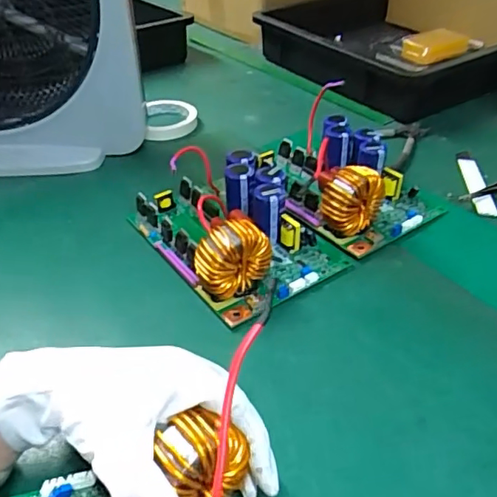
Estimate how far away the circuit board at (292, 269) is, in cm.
52.1
